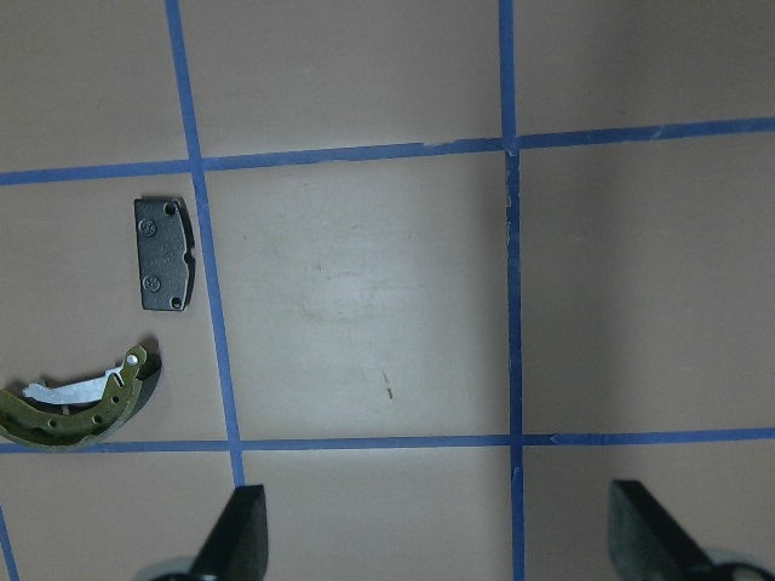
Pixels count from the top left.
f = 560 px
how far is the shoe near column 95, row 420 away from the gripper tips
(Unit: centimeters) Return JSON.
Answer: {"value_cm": 41.2}
